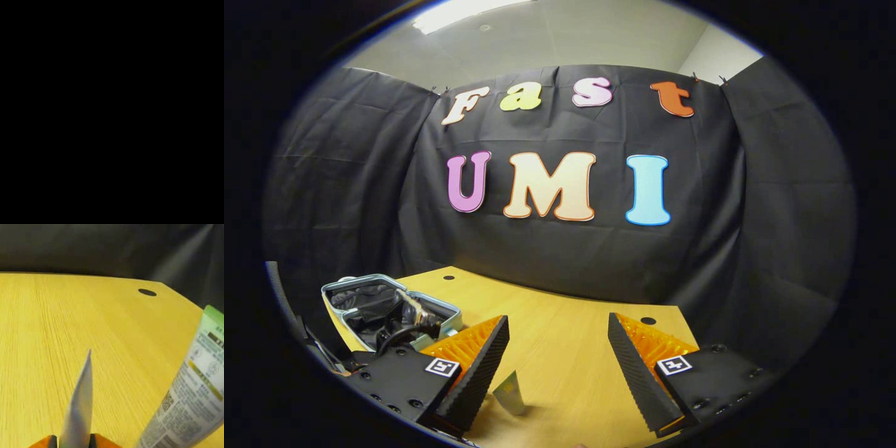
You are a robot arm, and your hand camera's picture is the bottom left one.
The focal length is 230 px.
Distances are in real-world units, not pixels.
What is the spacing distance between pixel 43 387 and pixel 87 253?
529 millimetres

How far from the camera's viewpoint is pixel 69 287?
54.8 cm

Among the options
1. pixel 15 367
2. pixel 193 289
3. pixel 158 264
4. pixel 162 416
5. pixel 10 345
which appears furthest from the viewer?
pixel 193 289

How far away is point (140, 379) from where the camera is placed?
28.2 cm

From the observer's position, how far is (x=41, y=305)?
42.4cm

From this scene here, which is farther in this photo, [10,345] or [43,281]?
[43,281]

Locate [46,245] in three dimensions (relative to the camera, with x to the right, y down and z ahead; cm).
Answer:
(-17.7, -29.7, 57.5)

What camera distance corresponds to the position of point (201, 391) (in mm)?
108

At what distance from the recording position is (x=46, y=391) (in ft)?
0.743

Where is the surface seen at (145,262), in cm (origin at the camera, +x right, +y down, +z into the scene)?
(12.0, -27.6, 71.6)

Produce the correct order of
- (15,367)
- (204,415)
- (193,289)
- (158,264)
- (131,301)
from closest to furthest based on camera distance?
1. (204,415)
2. (15,367)
3. (131,301)
4. (158,264)
5. (193,289)

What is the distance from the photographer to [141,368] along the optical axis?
0.302 meters

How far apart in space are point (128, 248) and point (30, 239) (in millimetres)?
301

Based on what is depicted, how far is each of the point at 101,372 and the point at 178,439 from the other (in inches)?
6.42

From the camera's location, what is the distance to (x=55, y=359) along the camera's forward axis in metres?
0.280

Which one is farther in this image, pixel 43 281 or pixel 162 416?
pixel 43 281

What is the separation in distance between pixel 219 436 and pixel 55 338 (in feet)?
0.887

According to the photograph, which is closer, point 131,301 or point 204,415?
point 204,415

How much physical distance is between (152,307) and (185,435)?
439mm

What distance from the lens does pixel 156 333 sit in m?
0.409

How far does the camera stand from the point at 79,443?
10.7 cm

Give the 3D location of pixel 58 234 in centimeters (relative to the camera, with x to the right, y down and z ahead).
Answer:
(-14.0, -33.0, 56.5)

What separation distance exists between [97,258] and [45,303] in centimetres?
30.7
